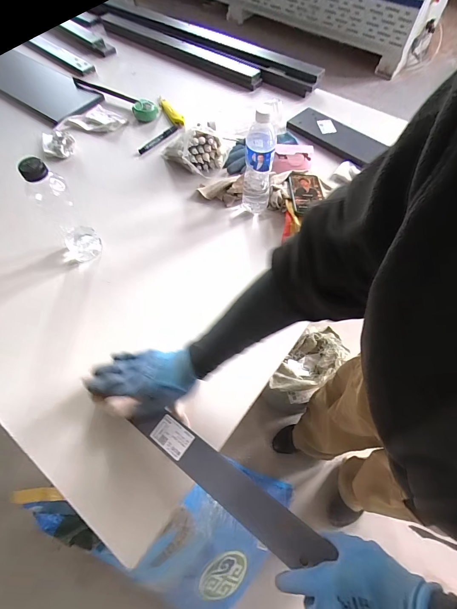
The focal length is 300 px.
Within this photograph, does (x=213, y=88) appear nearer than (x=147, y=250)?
No

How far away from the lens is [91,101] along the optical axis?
1.063 meters

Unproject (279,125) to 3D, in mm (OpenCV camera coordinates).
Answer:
(154, -539, 909)

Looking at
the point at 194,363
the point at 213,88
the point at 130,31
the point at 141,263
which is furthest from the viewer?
the point at 130,31

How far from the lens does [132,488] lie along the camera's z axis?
469 millimetres

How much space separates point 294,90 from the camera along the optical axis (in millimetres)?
1018

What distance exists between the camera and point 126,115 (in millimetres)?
960

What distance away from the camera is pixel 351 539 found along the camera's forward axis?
35.6 cm

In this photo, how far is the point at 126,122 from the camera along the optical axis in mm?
952

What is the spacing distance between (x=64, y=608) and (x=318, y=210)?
148.6 centimetres

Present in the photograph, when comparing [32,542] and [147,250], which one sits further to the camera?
[32,542]

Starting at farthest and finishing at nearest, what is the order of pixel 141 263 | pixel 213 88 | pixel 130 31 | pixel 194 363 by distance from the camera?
pixel 130 31
pixel 213 88
pixel 141 263
pixel 194 363

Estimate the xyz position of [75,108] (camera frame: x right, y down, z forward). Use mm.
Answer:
(-561, -722, 1112)

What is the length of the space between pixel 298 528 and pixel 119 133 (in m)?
1.052

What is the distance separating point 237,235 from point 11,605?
1.413 m

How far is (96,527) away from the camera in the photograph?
1.453 ft

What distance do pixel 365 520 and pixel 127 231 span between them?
1295mm

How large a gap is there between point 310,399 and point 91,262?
2.854 feet

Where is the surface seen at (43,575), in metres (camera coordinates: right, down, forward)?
(-0.646, 0.947, 1.058)

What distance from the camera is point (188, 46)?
117.8 cm

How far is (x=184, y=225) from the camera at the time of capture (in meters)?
0.714

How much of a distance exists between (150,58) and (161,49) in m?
0.143

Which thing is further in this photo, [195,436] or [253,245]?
[253,245]
